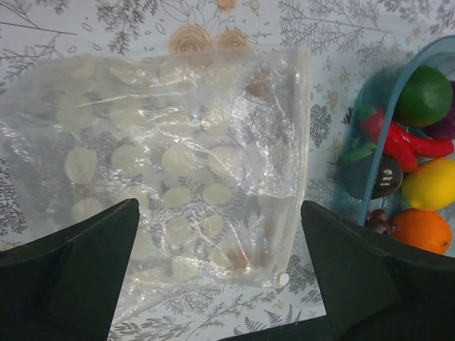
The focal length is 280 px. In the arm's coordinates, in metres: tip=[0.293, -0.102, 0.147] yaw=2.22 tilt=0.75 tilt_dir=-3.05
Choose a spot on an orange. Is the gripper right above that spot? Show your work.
Orange: at (424, 230)
Where the gripper would land: (160, 160)
Offset right in the image ≈ 0.346 m
Offset up in the image ≈ -0.121 m
Image right, in the arm's axes = (cos(yaw), sin(yaw)) = (cos(2.22), sin(2.22)) = (-0.605, 0.797)
Image up, in the arm's axes = (-sin(yaw), cos(yaw)) = (-0.797, -0.605)
Move = offset right · image right + offset up · image up = 0.346 · (-0.605, 0.797) + (-0.121) · (-0.797, -0.605) = (-0.113, 0.349) m
Goal = tip + move = (0.293, -0.102) + (-0.113, 0.349) = (0.180, 0.247) m
Distance to move = √((-0.113)² + 0.349²) = 0.367 m
Lined up (within 0.02 m)? 0.367 ≥ 0.02, so no
